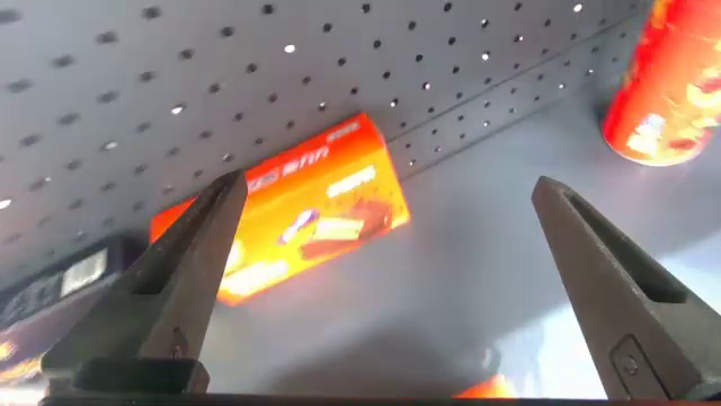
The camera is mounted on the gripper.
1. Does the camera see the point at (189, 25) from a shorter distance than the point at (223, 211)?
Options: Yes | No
No
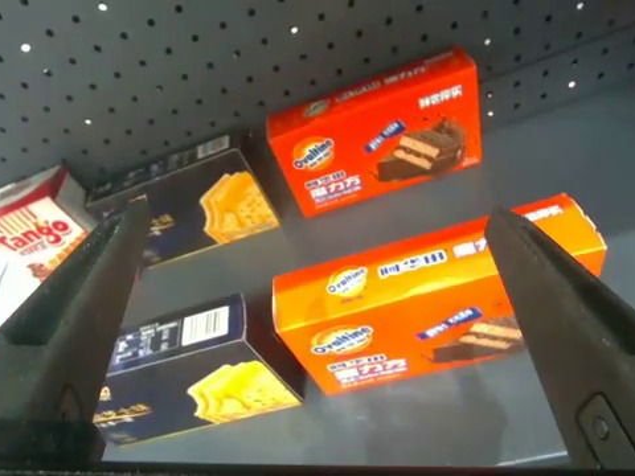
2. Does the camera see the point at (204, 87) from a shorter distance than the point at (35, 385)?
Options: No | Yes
No
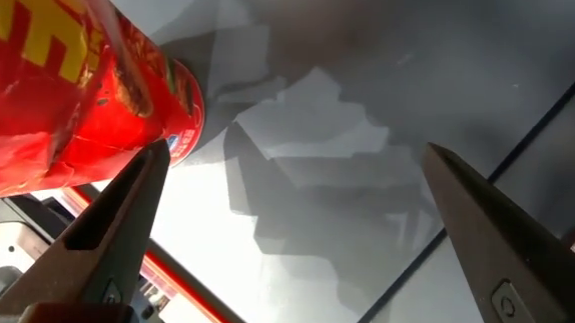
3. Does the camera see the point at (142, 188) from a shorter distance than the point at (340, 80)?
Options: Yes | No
Yes
